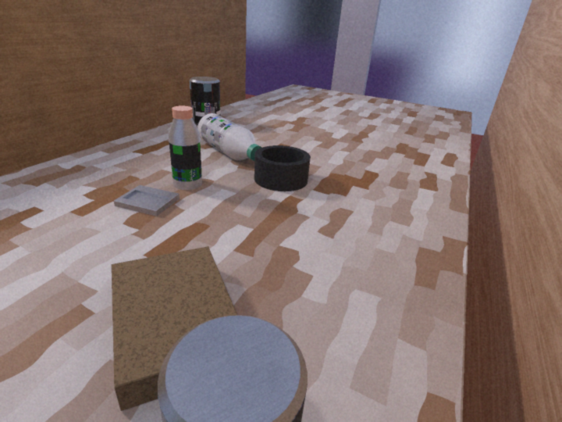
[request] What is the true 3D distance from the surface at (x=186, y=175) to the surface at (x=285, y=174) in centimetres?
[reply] approximately 16 cm
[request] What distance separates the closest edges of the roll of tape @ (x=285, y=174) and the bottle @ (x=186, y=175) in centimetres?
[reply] approximately 9 cm
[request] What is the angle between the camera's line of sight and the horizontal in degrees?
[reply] approximately 30°
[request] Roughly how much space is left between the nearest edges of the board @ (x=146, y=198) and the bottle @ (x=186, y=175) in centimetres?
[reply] approximately 3 cm
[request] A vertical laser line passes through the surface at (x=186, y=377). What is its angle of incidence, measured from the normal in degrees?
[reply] approximately 0°
